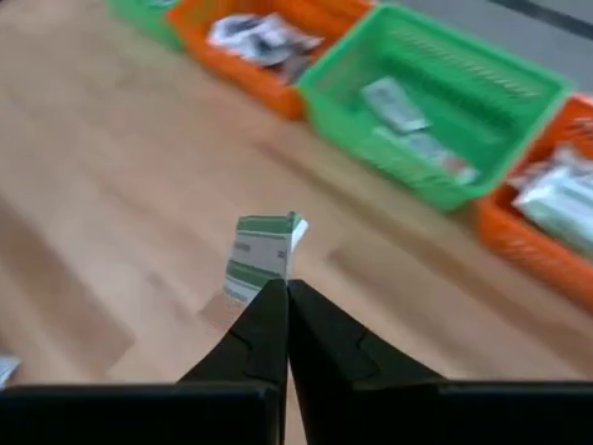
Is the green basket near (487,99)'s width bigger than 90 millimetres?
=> Yes.
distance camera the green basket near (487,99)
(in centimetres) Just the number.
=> 31
